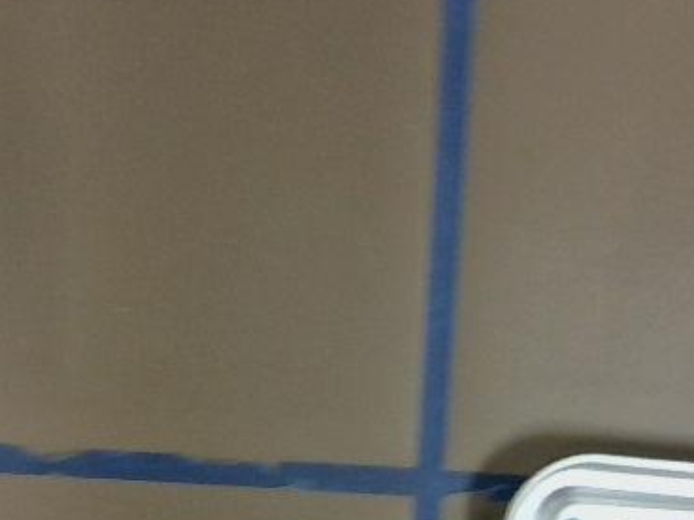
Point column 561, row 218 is 0 millimeters above the table.
